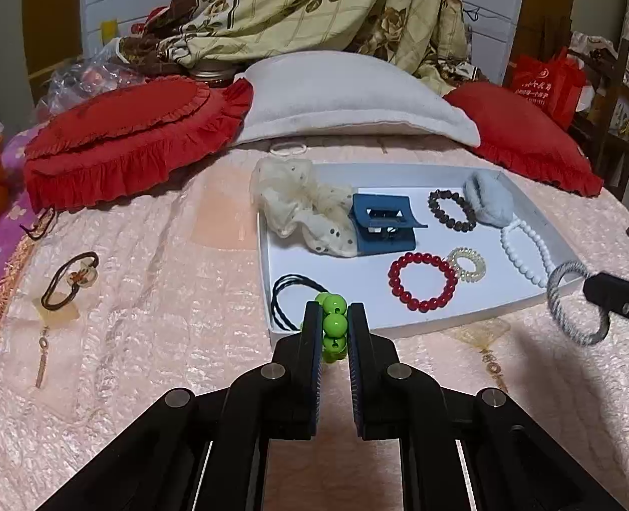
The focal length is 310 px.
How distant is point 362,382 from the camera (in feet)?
0.250

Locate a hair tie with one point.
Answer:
(69,283)

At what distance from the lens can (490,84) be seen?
56.6 cm

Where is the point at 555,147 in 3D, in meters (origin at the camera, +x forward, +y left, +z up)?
(0.427, -0.455, 0.200)

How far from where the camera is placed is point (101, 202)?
0.318m

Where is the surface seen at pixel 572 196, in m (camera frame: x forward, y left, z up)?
(0.420, -0.480, 0.105)

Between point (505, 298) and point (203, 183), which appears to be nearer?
point (505, 298)

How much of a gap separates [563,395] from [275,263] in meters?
0.289

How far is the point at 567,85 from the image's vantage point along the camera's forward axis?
2.467 ft

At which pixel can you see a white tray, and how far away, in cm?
(482, 316), 23.0 cm

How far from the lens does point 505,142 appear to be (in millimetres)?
457

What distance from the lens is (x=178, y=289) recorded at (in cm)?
24.5

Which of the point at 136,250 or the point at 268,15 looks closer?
the point at 136,250

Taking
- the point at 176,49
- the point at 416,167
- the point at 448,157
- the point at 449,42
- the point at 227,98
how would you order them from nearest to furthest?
the point at 416,167, the point at 227,98, the point at 448,157, the point at 176,49, the point at 449,42

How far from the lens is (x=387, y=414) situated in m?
0.066

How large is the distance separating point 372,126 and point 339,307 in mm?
368

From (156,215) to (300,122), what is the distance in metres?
0.227

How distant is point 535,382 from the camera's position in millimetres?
194

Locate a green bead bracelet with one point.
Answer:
(334,325)

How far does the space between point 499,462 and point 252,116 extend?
0.433 metres
